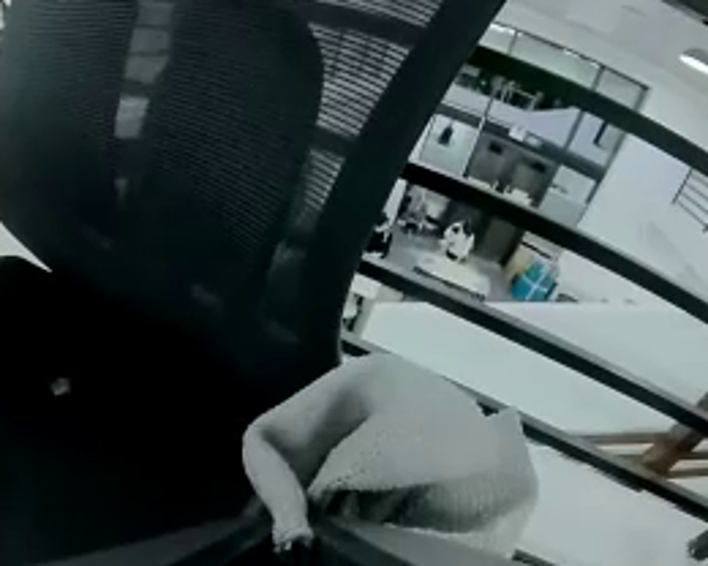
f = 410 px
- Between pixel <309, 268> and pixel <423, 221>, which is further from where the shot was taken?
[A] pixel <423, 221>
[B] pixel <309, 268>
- A
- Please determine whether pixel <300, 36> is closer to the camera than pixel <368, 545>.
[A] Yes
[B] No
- B
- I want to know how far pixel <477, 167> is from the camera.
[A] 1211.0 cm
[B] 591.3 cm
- B
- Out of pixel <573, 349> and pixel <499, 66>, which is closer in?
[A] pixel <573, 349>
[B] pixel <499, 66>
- B
